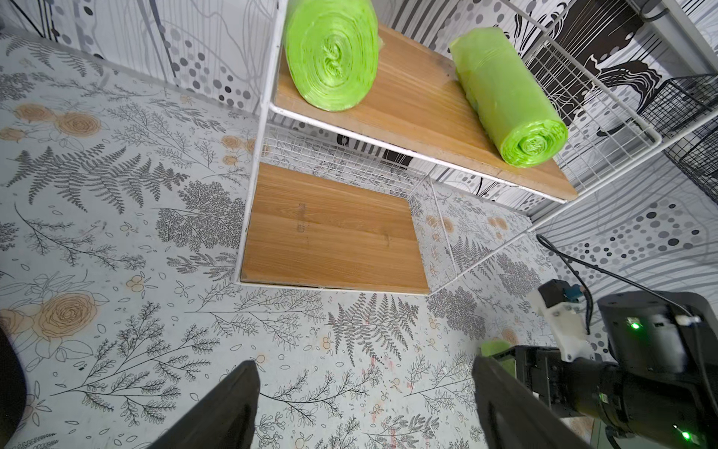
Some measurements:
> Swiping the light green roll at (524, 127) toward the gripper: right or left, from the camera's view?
left
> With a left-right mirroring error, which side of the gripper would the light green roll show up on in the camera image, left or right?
left
